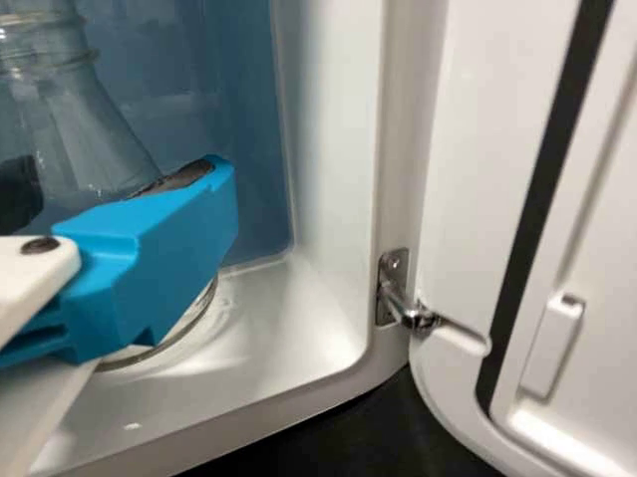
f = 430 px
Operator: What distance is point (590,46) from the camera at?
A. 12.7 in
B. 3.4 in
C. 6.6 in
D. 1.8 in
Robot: B
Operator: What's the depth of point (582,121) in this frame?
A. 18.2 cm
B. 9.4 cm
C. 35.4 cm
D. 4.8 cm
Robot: B
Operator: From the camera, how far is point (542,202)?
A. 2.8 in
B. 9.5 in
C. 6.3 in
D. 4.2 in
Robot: D
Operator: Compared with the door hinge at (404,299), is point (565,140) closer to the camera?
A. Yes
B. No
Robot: A
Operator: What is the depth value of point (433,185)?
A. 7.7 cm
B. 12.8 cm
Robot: B
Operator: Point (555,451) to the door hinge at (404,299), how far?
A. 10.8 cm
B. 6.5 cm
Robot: B
